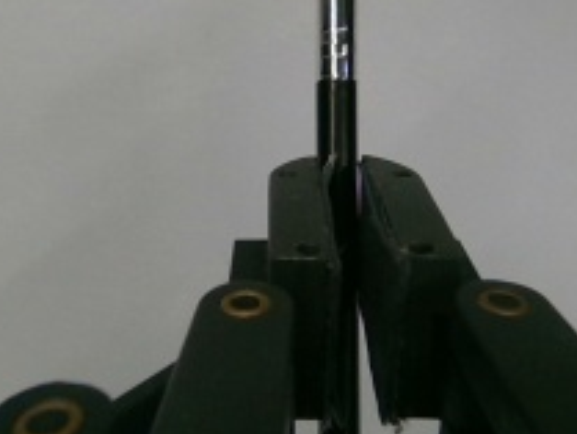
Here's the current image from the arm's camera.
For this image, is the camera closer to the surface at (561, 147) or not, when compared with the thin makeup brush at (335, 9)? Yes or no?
no
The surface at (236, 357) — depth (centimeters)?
6.4 centimeters
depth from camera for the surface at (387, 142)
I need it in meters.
0.210 meters
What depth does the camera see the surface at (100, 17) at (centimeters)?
23.5 centimeters
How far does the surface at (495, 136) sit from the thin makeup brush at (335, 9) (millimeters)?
137 millimeters
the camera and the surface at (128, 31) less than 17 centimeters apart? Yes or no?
no
